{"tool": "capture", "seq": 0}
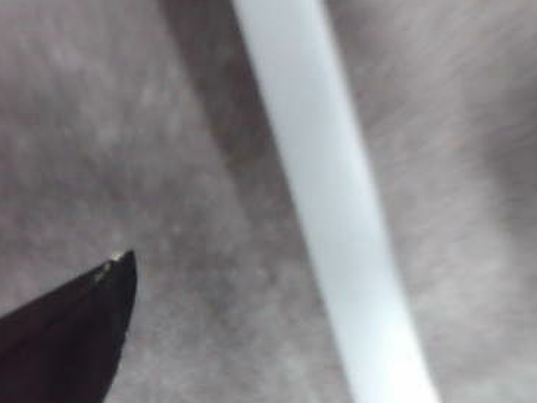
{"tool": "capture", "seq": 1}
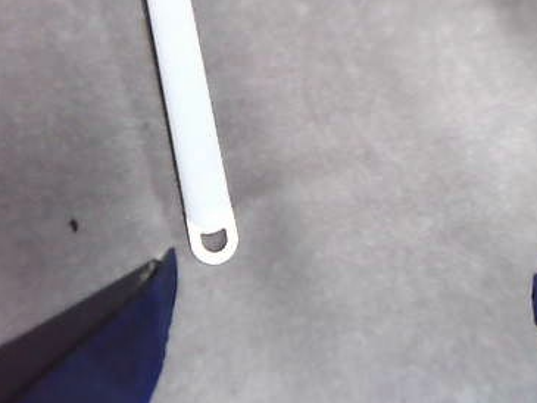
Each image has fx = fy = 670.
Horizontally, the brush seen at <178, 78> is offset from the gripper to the left.
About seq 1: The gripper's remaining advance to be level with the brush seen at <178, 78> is 6.4 inches.
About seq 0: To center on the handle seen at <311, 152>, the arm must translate left.
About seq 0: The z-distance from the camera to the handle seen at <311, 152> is 6.5 inches.
